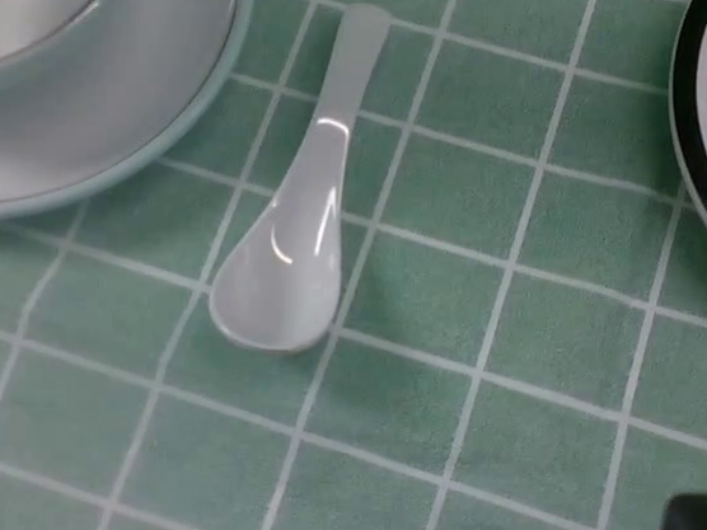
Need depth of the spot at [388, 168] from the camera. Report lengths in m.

0.398 m

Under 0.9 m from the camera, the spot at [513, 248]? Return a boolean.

true

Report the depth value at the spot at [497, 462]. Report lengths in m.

0.361 m

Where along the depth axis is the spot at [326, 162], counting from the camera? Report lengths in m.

0.389 m

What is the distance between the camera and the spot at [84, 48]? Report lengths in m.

0.409 m

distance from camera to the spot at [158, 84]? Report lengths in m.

0.396 m

